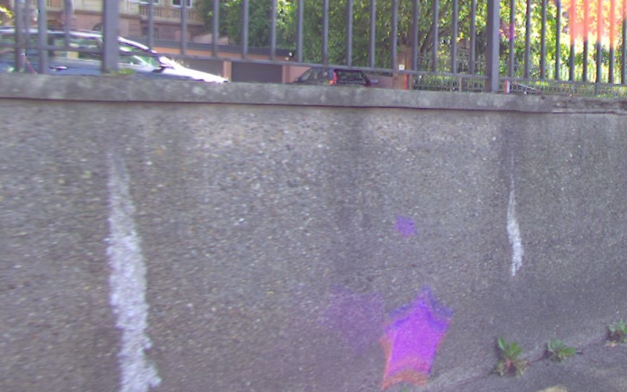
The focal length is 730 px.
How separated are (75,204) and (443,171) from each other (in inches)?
65.6

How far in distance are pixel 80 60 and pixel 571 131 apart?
1042 centimetres

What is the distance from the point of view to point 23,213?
2.69 metres

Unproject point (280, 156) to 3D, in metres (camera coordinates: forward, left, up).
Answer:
(3.11, 0.12, 0.16)

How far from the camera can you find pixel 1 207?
105 inches

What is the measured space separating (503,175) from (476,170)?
8.0 inches

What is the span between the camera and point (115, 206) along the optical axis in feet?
9.29

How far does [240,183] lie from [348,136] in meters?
0.54

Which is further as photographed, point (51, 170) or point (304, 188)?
point (304, 188)

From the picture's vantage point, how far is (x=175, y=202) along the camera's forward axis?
2.93 metres

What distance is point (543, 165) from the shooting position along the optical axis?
12.9 feet

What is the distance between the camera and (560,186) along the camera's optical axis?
399 cm

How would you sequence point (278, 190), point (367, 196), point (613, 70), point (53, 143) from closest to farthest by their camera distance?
point (53, 143)
point (278, 190)
point (367, 196)
point (613, 70)

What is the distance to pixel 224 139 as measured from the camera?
119 inches

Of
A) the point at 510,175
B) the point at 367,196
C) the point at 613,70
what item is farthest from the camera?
the point at 613,70

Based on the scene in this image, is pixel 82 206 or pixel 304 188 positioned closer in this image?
pixel 82 206

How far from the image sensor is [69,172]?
2755 millimetres

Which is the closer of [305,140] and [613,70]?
[305,140]

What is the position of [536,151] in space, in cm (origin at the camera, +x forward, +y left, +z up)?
(389, -124, 23)

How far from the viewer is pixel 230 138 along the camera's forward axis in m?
3.01

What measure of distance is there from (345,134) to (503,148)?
3.28 feet

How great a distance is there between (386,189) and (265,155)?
0.64 meters

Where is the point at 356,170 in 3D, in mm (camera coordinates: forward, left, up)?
(3305, -201, 108)
